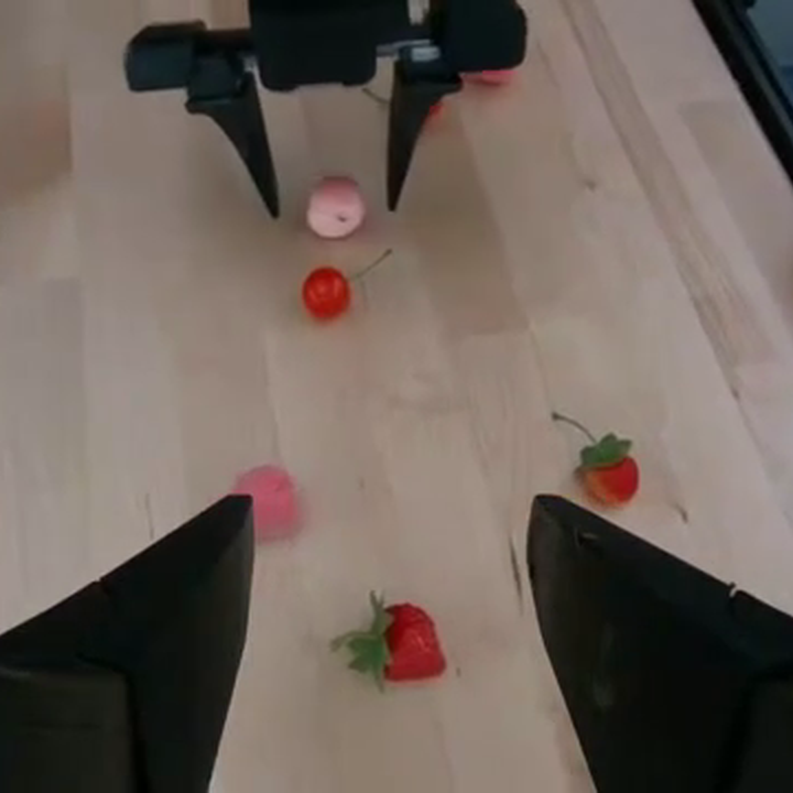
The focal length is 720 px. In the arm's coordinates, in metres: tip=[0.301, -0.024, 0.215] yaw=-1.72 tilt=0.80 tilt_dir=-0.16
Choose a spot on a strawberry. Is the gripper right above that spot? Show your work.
Strawberry: pixel (399, 657)
Spot straight below the gripper: (350, 671)
Error right in the image: about 0.019 m
Error up in the image: about 0.003 m
Image right, in the arm's axes = (cos(yaw), sin(yaw)) = (cos(-1.72), sin(-1.72)) = (-0.149, -0.989)
Image up, in the arm's axes = (-sin(yaw), cos(yaw)) = (0.989, -0.149)
Move = error right * image right + error up * image up = 0.019 * (-0.149, -0.989) + 0.003 * (0.989, -0.149) = (0.000, -0.019) m
Target = tip + move = (0.301, -0.024) + (0.000, -0.019) = (0.301, -0.043) m
Distance to move = sqrt(0.000^2 + (-0.019)^2) = 0.019 m
Lined up (within 0.02 m)? 0.019 < 0.02, so yes
